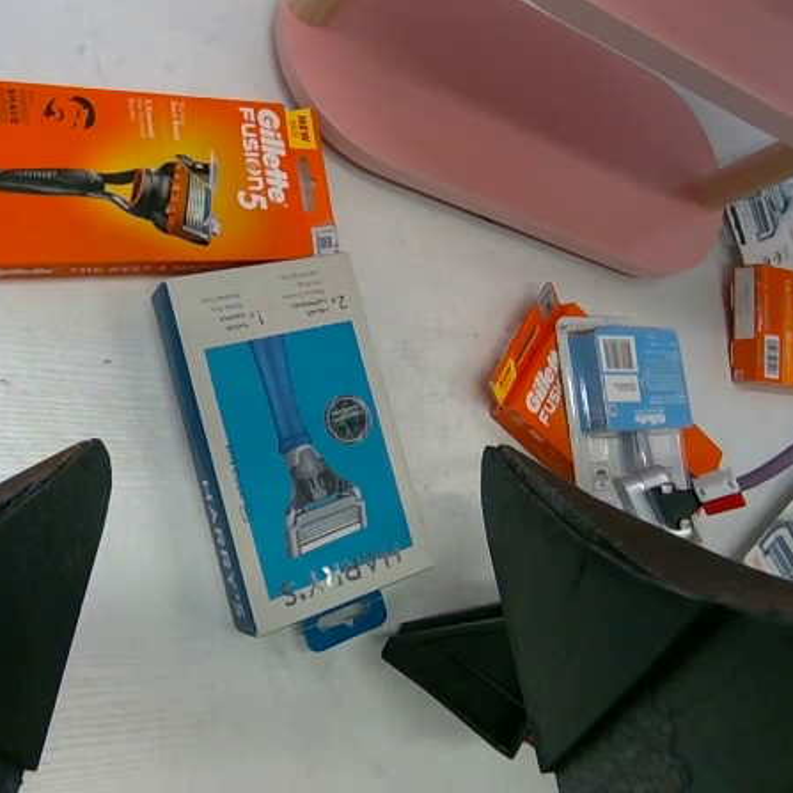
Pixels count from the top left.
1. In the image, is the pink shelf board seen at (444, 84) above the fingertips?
yes
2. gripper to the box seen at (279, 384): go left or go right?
left
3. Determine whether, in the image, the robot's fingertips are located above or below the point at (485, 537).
above
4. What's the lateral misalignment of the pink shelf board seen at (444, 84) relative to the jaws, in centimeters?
right by 8.3 centimeters
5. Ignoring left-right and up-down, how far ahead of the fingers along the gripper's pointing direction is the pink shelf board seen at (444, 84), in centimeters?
37.4 centimeters
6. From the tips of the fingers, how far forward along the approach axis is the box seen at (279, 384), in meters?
0.153 meters
